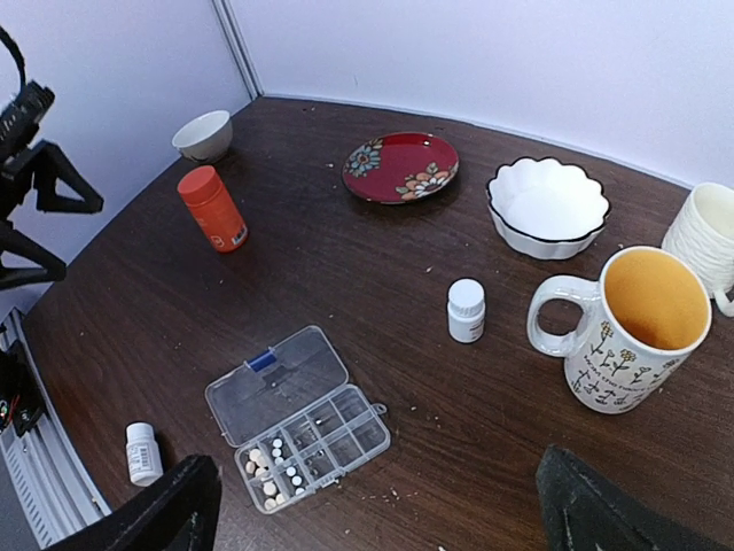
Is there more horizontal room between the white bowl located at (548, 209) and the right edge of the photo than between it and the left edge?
no

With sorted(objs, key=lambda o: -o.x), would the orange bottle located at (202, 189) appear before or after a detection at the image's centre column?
after

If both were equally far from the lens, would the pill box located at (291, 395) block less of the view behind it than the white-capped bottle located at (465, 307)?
no

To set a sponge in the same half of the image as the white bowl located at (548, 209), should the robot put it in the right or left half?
right

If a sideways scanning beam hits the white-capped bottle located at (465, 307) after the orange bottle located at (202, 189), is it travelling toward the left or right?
right

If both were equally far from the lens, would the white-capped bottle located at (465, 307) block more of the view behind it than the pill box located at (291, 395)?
no

